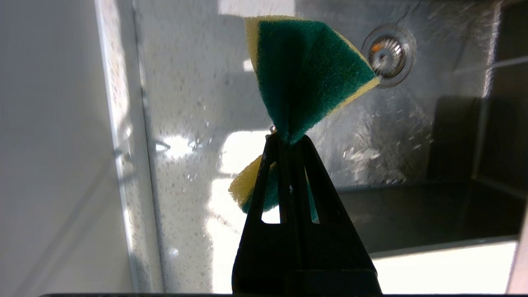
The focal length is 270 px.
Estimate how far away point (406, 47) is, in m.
0.501
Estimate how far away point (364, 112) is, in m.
0.513
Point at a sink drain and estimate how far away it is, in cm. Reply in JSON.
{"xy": [387, 50], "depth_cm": 49.6}
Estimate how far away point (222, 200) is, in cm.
29.1
